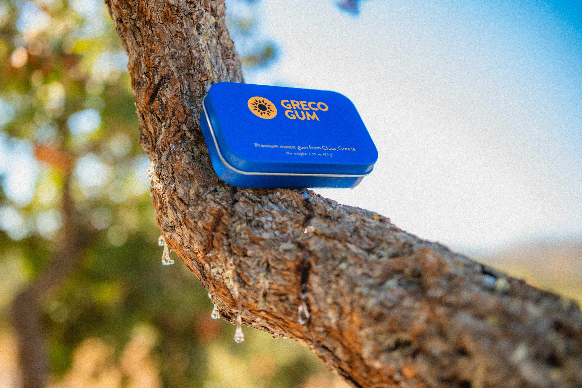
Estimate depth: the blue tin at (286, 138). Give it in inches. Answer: 9.7 in or so.
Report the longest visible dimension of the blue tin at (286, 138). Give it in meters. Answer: 0.094 m end to end.
